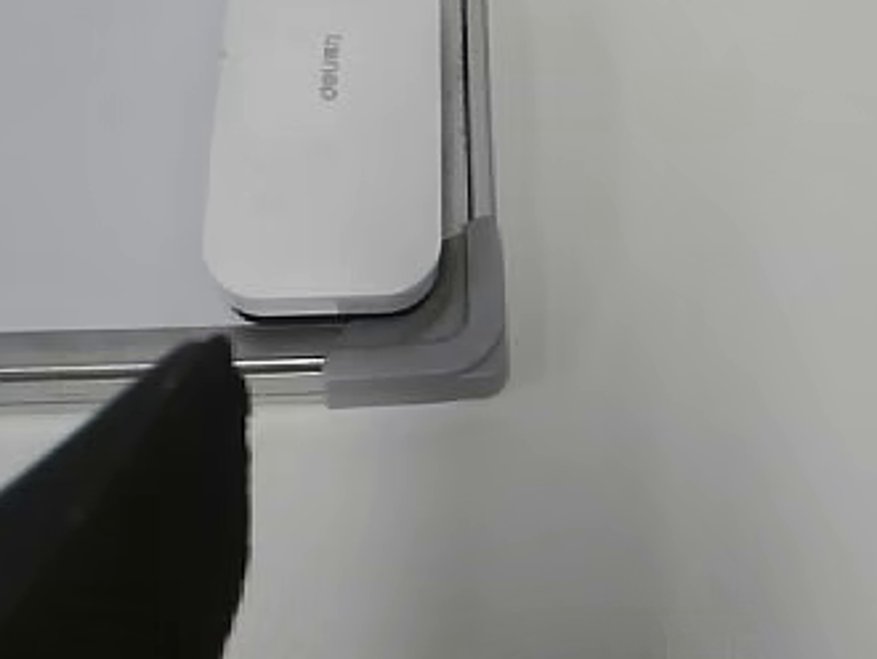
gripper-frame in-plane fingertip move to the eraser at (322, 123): left: 6.4 centimetres, then down: 6.4 centimetres
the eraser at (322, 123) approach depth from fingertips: 22.0 centimetres
